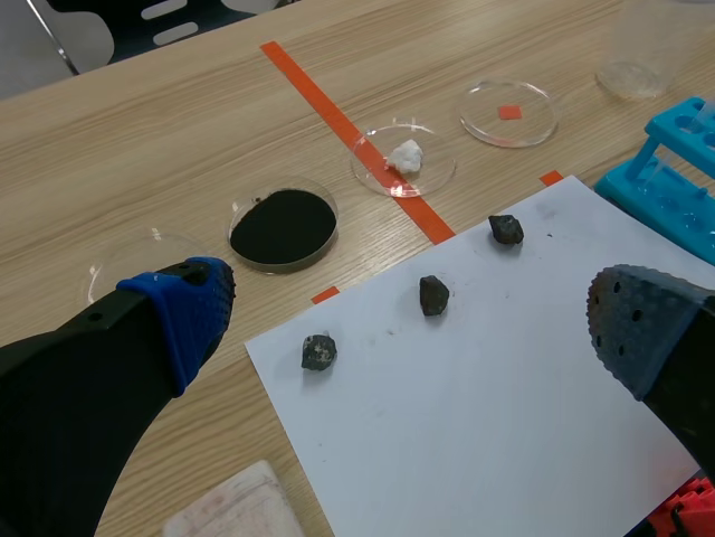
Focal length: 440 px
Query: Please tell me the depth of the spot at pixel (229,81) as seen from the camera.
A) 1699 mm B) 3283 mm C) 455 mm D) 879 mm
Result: C)
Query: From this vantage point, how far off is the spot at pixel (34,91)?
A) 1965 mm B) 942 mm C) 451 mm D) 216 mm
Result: C)
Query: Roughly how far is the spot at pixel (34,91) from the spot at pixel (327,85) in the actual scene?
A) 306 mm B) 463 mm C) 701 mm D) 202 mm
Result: A)
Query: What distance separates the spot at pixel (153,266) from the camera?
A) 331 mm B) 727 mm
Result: A)
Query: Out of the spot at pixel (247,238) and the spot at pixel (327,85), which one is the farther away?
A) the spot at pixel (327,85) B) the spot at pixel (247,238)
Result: A)
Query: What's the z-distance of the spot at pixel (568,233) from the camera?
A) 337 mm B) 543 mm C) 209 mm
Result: A)
